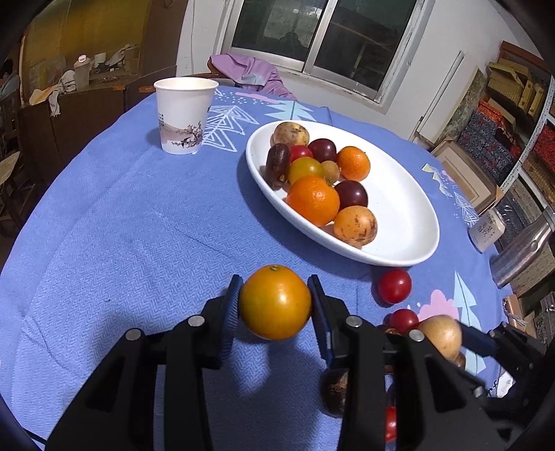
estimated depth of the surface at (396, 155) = 42.7 centimetres
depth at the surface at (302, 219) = 15.2 centimetres
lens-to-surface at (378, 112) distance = 115.5 centimetres
